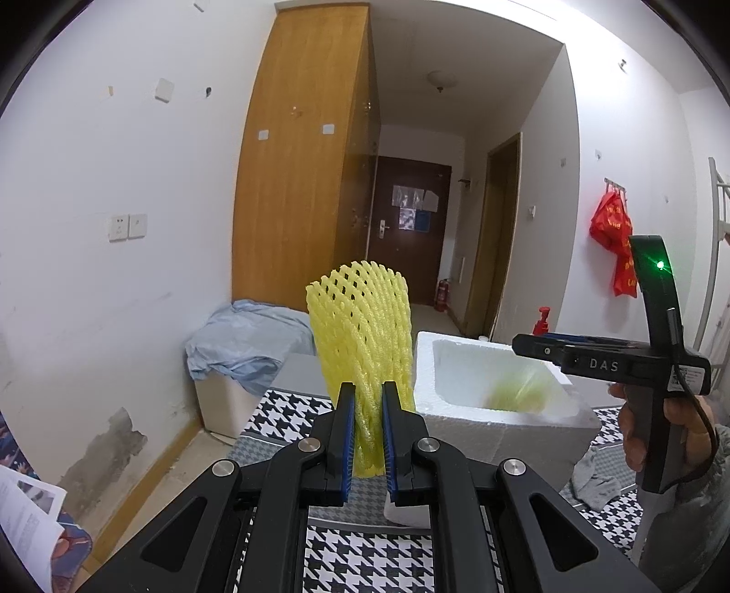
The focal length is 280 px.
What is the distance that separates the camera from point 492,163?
7.691 feet

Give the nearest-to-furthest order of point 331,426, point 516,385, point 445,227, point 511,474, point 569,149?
1. point 511,474
2. point 331,426
3. point 516,385
4. point 569,149
5. point 445,227

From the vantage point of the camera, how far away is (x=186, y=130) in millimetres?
770

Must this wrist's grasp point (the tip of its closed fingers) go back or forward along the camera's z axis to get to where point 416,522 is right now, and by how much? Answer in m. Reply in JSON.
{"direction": "forward", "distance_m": 0.098}

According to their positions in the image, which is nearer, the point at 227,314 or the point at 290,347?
the point at 290,347

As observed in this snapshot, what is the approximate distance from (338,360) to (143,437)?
1.167 m

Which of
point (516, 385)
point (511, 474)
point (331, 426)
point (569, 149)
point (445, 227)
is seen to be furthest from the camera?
point (445, 227)

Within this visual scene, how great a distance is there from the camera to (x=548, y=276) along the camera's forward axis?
1.427 metres

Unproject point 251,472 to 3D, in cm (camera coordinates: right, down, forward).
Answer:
(-3.4, 4.6, 6.9)

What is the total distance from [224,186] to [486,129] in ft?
9.209

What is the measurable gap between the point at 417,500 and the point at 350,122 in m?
1.575

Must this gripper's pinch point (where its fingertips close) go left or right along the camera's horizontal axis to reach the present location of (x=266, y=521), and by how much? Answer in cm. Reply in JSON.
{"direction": "left", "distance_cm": 2.3}

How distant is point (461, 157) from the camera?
131.58 inches

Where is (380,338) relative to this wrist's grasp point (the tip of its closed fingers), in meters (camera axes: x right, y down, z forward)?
(0.007, -0.025, 0.003)

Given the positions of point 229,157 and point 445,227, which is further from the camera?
point 445,227

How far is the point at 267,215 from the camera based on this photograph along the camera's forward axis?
52.81 inches

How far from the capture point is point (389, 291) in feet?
0.502

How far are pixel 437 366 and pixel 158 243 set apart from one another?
1.055 metres

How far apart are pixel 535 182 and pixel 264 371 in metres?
2.036

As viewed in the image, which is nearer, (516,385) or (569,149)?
(516,385)

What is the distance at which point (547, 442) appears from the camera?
0.175 m

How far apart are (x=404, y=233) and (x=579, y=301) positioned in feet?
9.160

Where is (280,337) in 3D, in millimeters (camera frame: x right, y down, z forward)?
(-387, 89, 1210)

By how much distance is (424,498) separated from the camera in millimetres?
67

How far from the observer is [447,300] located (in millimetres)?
3770

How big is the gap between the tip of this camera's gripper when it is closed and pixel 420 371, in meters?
0.128

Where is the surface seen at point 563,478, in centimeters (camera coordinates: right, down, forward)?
(18.5, 15.3, 18.4)
